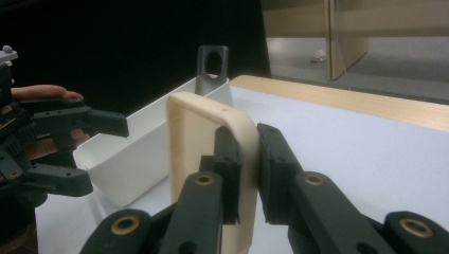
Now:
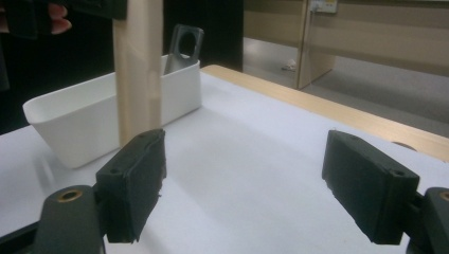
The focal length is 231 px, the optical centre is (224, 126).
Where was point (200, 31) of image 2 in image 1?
[225, 48]
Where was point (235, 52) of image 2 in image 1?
[260, 55]
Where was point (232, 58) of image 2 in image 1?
[258, 64]
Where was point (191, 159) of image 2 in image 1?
hidden
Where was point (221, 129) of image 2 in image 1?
hidden
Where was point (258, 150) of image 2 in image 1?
[307, 165]
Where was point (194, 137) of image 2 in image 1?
hidden
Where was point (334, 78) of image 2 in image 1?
[371, 62]
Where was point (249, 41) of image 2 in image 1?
[272, 40]
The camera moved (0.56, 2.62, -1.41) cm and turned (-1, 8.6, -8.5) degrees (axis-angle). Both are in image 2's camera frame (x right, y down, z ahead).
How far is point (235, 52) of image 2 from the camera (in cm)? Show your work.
Same point in image 1: (260, 55)
Lens distortion: small
Corrected for the turn = (260, 55) rotated by (1, -8.6, 8.5) degrees = (236, 55)
Parallax in y = 55 - 52 = 3 px, too small to triangulate
Depth ≈ 151.0 cm
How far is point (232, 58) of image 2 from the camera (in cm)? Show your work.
Same point in image 1: (258, 64)
Lens distortion: small
Corrected for the turn = (258, 64) rotated by (1, -8.6, 8.5) degrees = (232, 64)
Parallax in y = 64 - 58 = 6 px, too small to triangulate
Depth ≈ 151.7 cm
